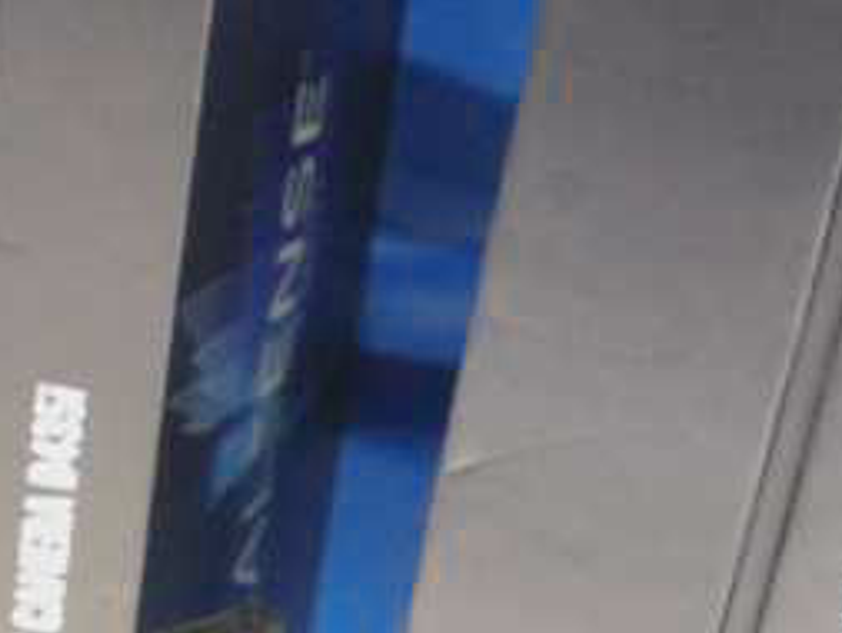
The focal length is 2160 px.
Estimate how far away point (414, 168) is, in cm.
28.8
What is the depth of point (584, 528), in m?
0.21
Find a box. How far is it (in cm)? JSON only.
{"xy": [727, 21], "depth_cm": 19.1}
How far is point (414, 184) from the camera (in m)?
0.29
